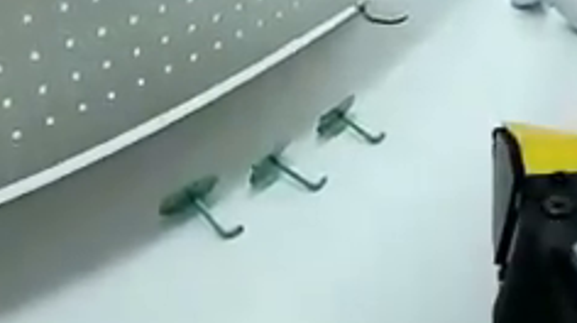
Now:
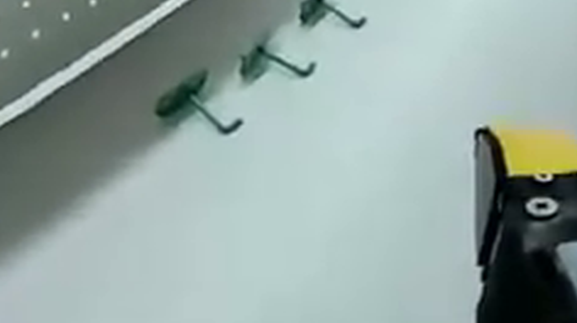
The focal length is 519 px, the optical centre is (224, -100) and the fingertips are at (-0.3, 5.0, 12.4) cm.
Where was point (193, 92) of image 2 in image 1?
[199, 196]
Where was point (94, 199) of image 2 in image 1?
[89, 283]
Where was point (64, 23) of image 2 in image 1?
[80, 113]
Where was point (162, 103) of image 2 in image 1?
[167, 203]
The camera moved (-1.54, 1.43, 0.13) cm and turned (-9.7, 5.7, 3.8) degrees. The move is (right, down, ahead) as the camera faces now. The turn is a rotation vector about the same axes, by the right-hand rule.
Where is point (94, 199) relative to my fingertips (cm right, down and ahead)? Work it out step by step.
In image 1: (89, 283)
Lens distortion: too large to triangulate
Estimated depth: about 25.3 cm
Right of the camera: about -7.4 cm
Down from the camera: about 17.0 cm
Offset = (right, down, depth) - fingertips = (-7.4, 17.0, 25.3) - (-0.3, 5.0, 12.4) = (-7.1, 12.0, 12.9) cm
Would the fingertips close on that exact spot? no
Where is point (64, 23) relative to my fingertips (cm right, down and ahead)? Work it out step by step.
In image 1: (80, 113)
Lens distortion: too large to triangulate
Estimated depth: about 33.6 cm
Right of the camera: about -10.9 cm
Down from the camera: about 8.4 cm
Offset = (right, down, depth) - fingertips = (-10.9, 8.4, 33.6) - (-0.3, 5.0, 12.4) = (-10.6, 3.4, 21.2) cm
Would the fingertips close on that exact spot? no
